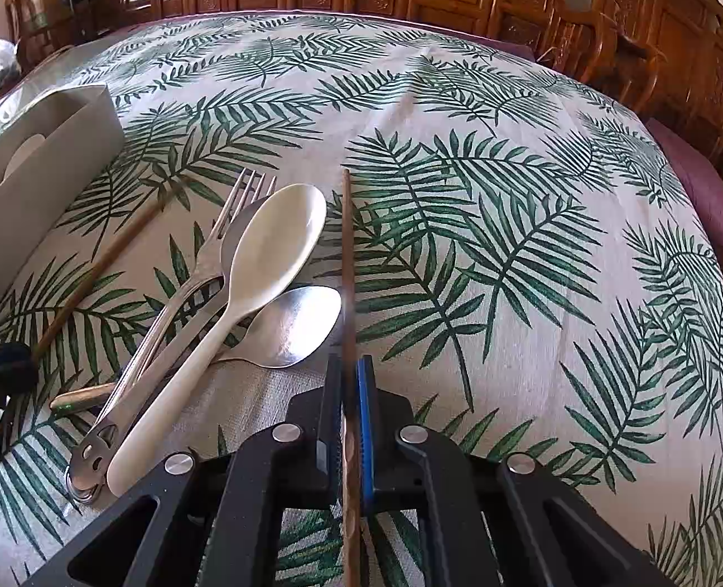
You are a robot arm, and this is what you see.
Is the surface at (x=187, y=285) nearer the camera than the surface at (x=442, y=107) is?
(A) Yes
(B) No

(A)

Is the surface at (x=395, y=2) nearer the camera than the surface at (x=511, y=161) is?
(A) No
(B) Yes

(A)

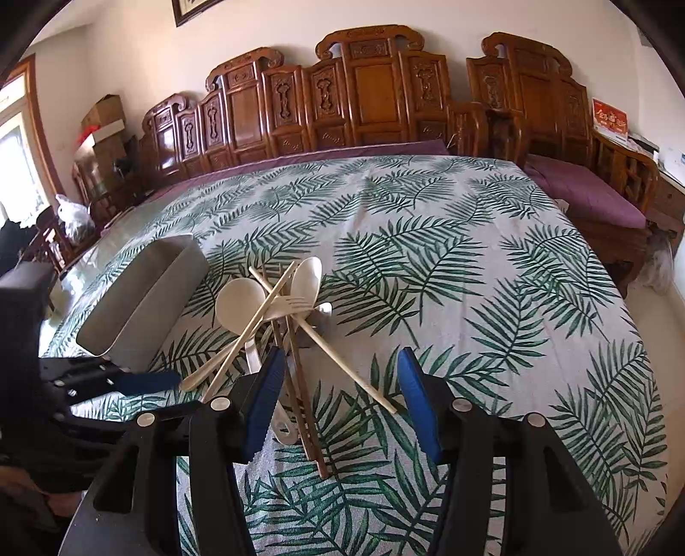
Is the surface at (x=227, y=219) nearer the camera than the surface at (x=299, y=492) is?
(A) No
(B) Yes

(A)

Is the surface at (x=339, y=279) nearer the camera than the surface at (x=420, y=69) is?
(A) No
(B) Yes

(B)

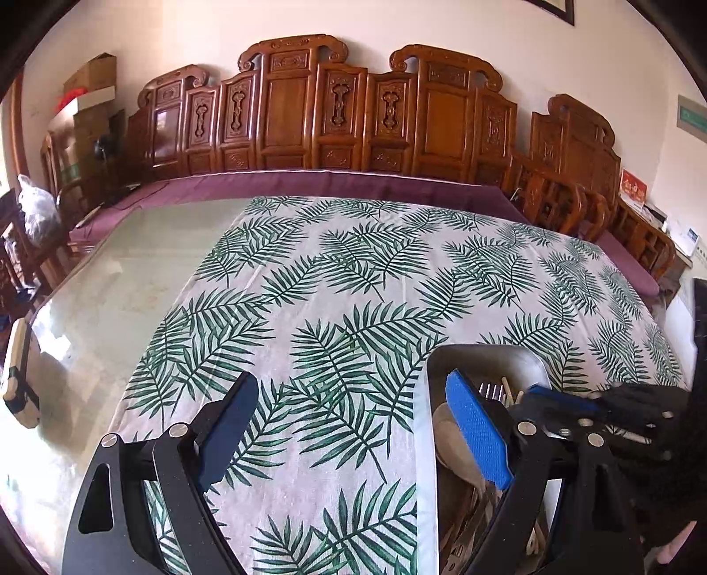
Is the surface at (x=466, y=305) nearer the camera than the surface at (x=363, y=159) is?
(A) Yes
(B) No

(A)

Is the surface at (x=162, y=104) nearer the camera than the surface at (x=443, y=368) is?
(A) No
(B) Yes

(A)

